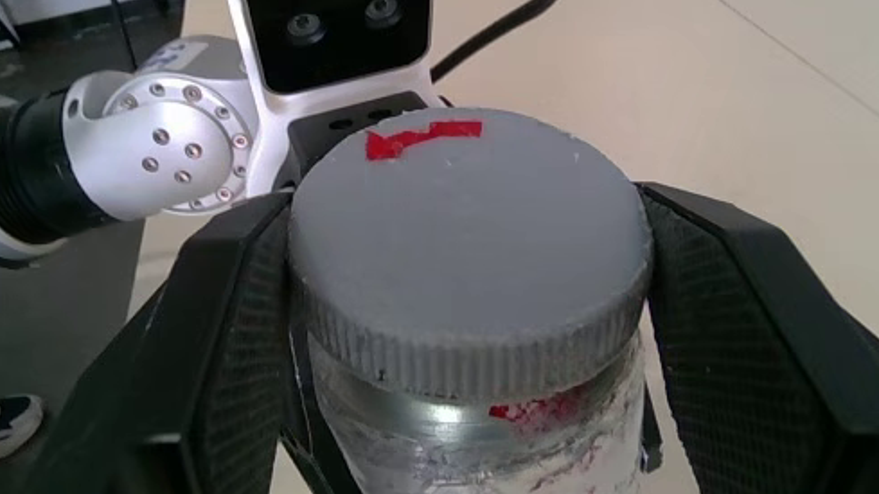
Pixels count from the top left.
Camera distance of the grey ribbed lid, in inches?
Approx. 3.3 inches.
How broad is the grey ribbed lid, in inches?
Approx. 1.8 inches.
